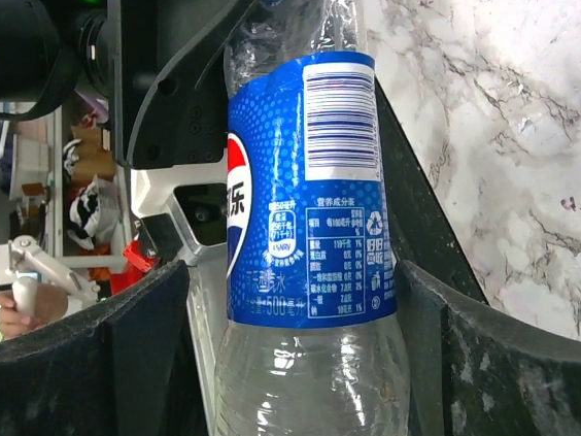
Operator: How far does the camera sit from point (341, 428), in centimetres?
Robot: Point (341, 428) sits about 11 centimetres away.
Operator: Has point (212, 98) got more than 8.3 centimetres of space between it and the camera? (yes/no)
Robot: yes
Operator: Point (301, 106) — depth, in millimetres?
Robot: Around 109 millimetres.
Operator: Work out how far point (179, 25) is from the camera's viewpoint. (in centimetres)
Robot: 16 centimetres from the camera.
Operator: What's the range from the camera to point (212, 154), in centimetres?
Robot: Close to 22 centimetres.
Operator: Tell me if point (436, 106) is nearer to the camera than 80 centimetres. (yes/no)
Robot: yes
